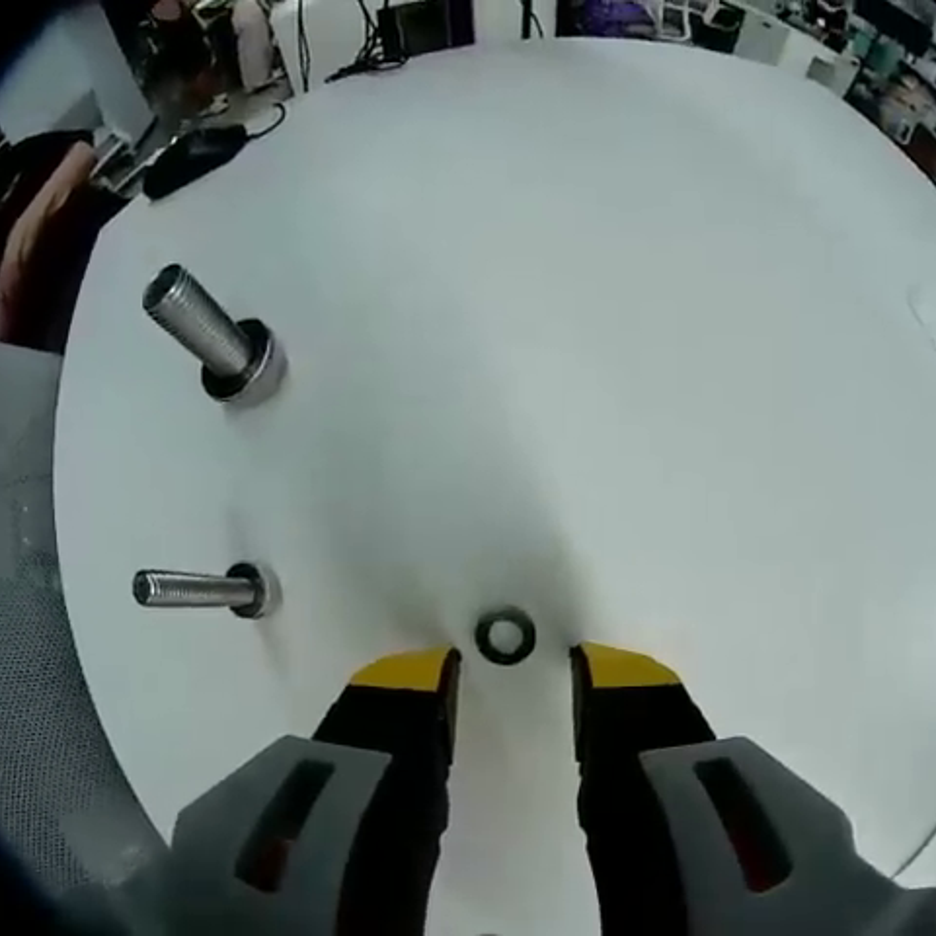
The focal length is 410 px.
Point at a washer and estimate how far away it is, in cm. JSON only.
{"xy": [504, 634], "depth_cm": 13.2}
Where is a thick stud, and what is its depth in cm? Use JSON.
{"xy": [215, 332], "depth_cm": 11.2}
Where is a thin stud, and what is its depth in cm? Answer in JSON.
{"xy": [199, 587], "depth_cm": 8.8}
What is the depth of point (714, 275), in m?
0.170
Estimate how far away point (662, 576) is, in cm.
13.6
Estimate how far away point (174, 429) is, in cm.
15.2
